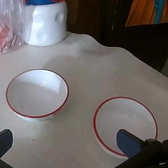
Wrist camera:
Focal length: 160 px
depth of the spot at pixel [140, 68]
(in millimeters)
340
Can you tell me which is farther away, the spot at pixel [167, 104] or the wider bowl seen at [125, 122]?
spot at pixel [167, 104]
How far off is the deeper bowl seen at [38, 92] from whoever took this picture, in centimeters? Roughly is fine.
25
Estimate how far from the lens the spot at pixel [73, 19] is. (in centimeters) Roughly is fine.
42
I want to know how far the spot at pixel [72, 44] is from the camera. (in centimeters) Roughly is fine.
37
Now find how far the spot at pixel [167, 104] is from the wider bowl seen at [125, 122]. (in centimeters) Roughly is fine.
11
